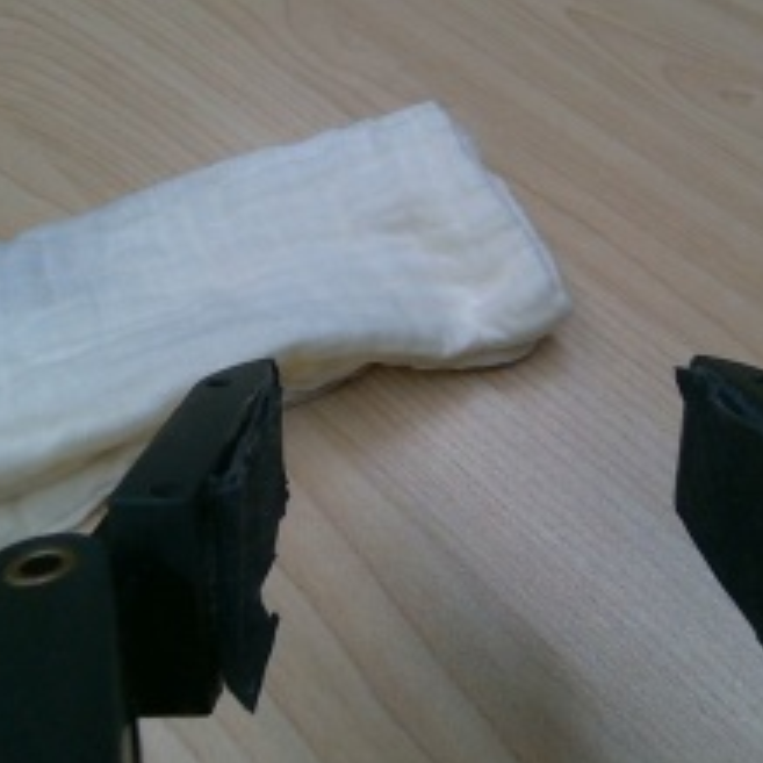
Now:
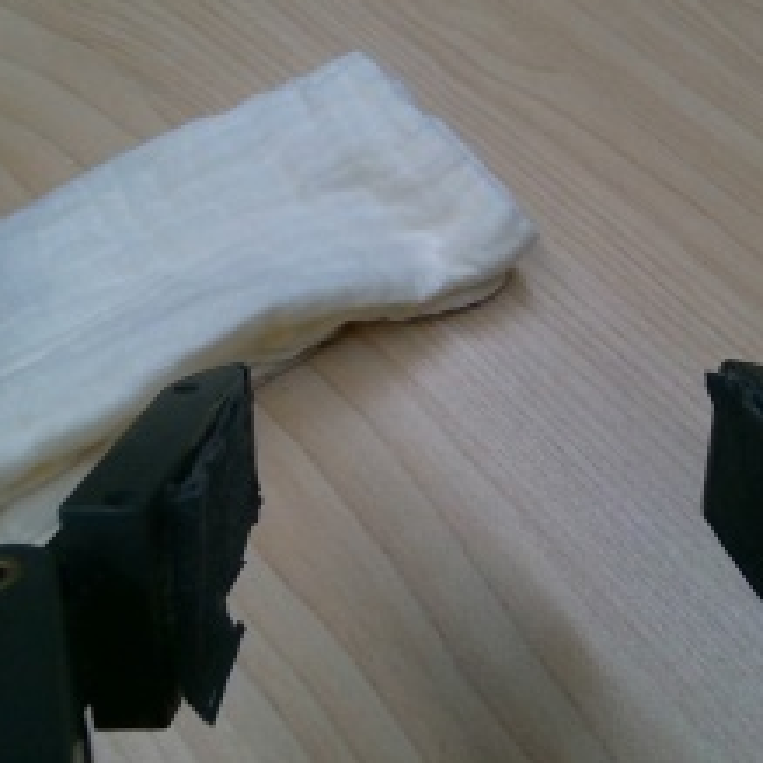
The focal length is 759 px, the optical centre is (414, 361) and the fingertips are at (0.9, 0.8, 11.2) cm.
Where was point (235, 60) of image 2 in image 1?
[137, 116]
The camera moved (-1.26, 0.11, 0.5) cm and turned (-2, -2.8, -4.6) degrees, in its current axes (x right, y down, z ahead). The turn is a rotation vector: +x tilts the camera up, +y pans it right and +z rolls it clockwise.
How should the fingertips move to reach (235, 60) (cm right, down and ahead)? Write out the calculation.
Same point in image 1: (137, 116)
Lens distortion: small
Without the rotation = (137, 116) rotated by (2, 2.8, 4.6) degrees = (197, 71)
Disparity in x = 197 − 235 = -38 px
Pixels from centre = 197 − 414 = -217 px
Depth = (focal length × move right − pixels from centre × move ahead) ÷ disparity = (759 × (-1.26) − (-217) × 0.5) ÷ (-38) = (-956.34 − (-108.5)) ÷ (-38) = -847.84 ÷ (-38) = 22.3 cm
Right of the camera = (x − centre x) × depth ÷ focal length = (235 − 414) × 22.3 ÷ 759 = -5.3 cm
Down from the camera = (y − centre y) × depth ÷ focal length = (60 − 361) × 22.3 ÷ 759 = -8.8 cm
From the fingertips = (right, down, depth) − fingertips = (-5.3, -8.8, 22.3) − (0.9, 0.8, 11.2) = (-6.2, -9.6, 11.1) cm
Would the fingertips close on that exact spot? no
